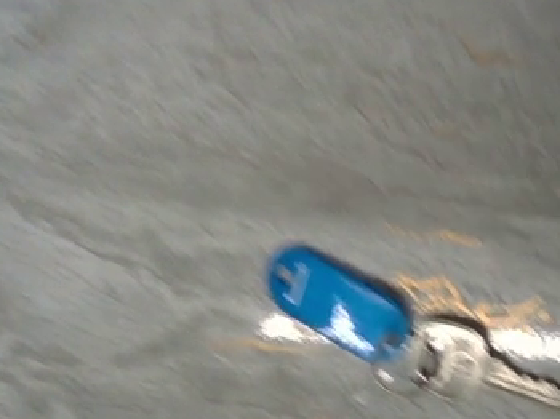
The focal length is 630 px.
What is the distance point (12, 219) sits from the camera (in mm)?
253

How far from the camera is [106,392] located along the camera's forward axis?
0.25 meters

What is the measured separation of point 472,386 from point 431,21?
3.94 inches

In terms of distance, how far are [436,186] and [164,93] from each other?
0.302ft

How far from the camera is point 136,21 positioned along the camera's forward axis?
0.21m

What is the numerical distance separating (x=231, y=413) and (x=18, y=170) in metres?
0.12

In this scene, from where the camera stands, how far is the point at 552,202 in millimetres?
151

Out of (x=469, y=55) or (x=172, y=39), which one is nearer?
(x=469, y=55)

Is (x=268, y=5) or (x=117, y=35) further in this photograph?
(x=117, y=35)

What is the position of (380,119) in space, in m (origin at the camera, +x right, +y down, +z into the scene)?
(0.027, -0.024, 0.171)

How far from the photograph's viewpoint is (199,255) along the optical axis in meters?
0.21

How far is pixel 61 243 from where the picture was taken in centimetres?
24.1

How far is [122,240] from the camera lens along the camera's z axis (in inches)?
8.91

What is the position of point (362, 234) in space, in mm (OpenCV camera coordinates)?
(24, 7, 180)

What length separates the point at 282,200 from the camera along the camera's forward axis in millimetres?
191

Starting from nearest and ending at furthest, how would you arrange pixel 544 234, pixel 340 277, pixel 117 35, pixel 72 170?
pixel 544 234
pixel 340 277
pixel 117 35
pixel 72 170

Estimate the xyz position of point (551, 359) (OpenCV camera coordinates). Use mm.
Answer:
(73, 40, 158)

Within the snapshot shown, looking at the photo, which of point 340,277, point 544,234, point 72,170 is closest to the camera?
point 544,234

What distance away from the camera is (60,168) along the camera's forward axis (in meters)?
0.23

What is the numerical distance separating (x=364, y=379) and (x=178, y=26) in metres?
0.12

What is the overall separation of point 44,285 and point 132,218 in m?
0.06

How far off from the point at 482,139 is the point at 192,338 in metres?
0.12

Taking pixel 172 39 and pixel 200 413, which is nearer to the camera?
pixel 172 39
